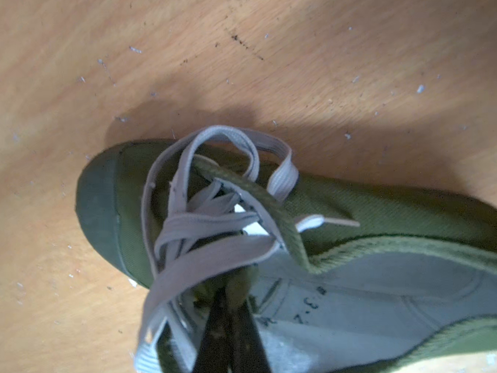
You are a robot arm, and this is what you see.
The lateral move that lines the hand up with the green shoe at pixel x=405, y=245 is 3.3 in to the right.
The green shoe at pixel x=405, y=245 sits 4.6 in from the camera.
